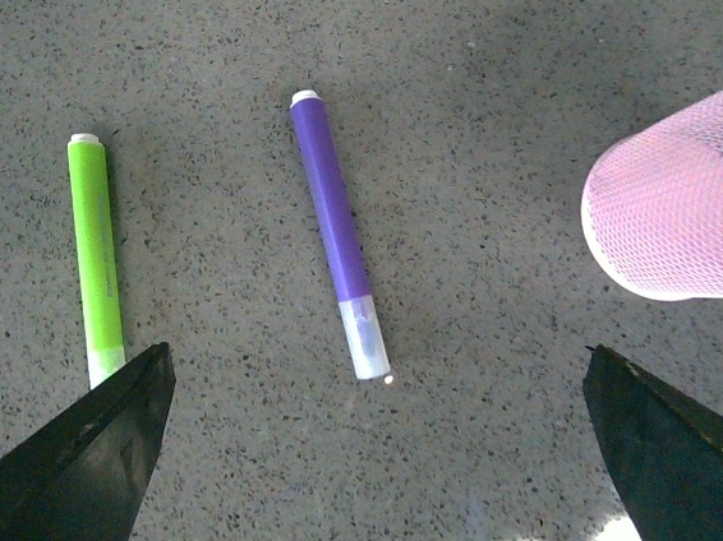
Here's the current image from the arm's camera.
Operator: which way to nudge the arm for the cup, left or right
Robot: From what I can see, right.
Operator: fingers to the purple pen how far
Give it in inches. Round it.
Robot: Looks like 5 inches.
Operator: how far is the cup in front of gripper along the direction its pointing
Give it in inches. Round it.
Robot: 3 inches or so.
